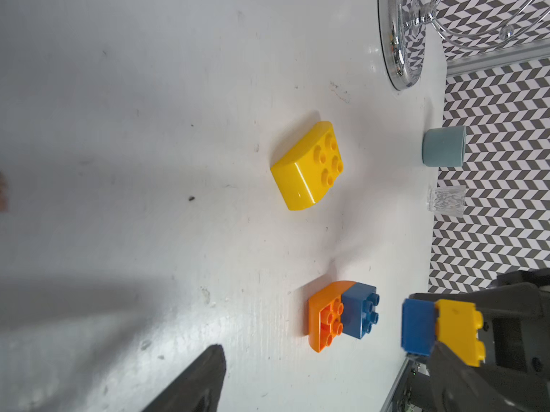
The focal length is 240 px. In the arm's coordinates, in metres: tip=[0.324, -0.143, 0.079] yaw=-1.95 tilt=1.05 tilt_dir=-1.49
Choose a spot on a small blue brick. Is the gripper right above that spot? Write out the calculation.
Small blue brick: at (359, 297)
Where the gripper would land: (216, 308)
Error right in the picture ≈ 0.114 m
Error up in the picture ≈ -0.027 m (measured in the arm's xy plane; from this camera angle, the point appears above the landing spot)
Picture right, in the arm's axes = (cos(yaw), sin(yaw)) = (cos(-1.95), sin(-1.95)) = (-0.370, -0.929)
Picture up, in the arm's axes = (-sin(yaw), cos(yaw)) = (0.929, -0.370)
Move = error right × picture right + error up × picture up = 0.114 × (-0.370, -0.929) + (-0.027) × (0.929, -0.370) = (-0.067, -0.096) m
Target = tip + move = (0.324, -0.143) + (-0.067, -0.096) = (0.257, -0.239) m
Length of the move = √((-0.067)² + (-0.096)²) = 0.117 m
Lined up (within 0.02 m)? 0.117 ≥ 0.02, so no
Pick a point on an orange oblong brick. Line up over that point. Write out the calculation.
Orange oblong brick: at (326, 308)
Where the gripper would land: (216, 308)
Error right in the picture ≈ 0.087 m
Error up in the picture ≈ -0.030 m
Picture right, in the arm's axes = (cos(yaw), sin(yaw)) = (cos(-1.95), sin(-1.95)) = (-0.370, -0.929)
Picture up, in the arm's axes = (-sin(yaw), cos(yaw)) = (0.929, -0.370)
Move = error right × picture right + error up × picture up = 0.087 × (-0.370, -0.929) + (-0.030) × (0.929, -0.370) = (-0.060, -0.070) m
Target = tip + move = (0.324, -0.143) + (-0.060, -0.070) = (0.264, -0.213) m
Length of the move = √((-0.060)² + (-0.070)²) = 0.092 m
Lined up before the move (within 0.02 m)? 0.092 ≥ 0.02, so no
